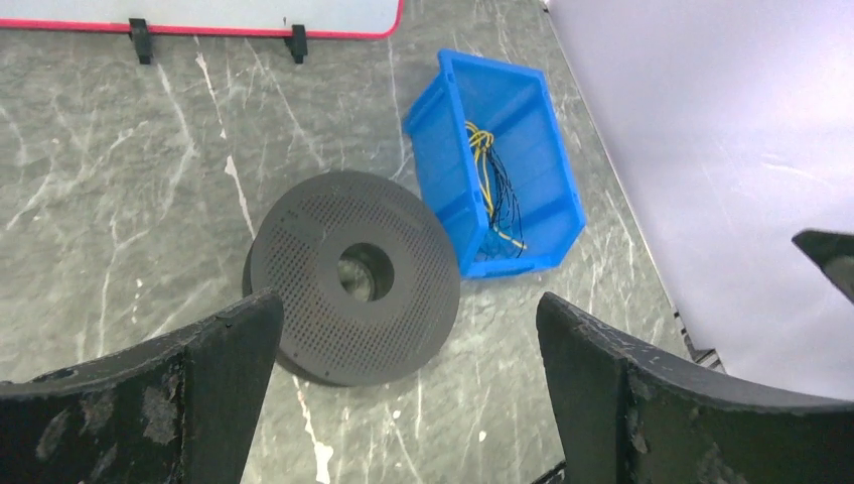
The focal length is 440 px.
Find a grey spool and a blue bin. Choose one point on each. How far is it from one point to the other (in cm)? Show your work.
Grey spool: pixel (347, 226), depth ≈ 40.0 cm
Blue bin: pixel (490, 93), depth ≈ 54.9 cm
Gap in the image plane ≈ 23.3 cm
Depth gap = 54.9 - 40.0 = 14.9 cm
Straight-line distance = √(gap in the image plane² + depth gap²) = √(23.3² + 14.9²) = 27.7 cm
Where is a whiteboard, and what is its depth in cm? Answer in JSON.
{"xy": [357, 19], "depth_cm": 50.8}
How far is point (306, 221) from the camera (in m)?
0.38
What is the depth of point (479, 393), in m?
0.49
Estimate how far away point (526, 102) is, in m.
0.55
